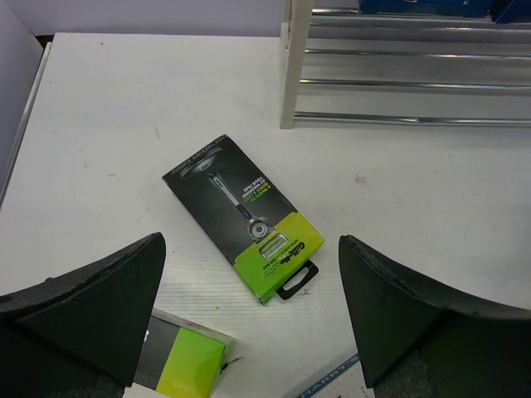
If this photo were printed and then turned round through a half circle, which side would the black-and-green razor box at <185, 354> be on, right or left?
right
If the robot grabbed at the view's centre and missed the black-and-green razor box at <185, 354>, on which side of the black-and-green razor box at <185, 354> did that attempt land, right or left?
right
